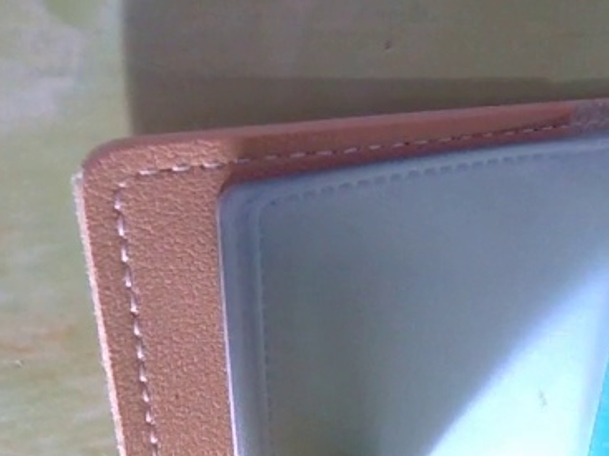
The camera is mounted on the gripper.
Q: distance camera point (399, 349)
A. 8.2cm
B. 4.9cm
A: A. 8.2cm
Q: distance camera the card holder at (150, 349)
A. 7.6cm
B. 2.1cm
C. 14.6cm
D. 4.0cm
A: A. 7.6cm
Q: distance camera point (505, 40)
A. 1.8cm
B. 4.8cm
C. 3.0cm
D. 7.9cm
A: D. 7.9cm
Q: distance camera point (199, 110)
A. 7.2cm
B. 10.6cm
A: A. 7.2cm
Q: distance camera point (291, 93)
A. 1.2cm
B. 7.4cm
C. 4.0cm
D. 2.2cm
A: B. 7.4cm
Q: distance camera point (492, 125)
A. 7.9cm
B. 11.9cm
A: A. 7.9cm
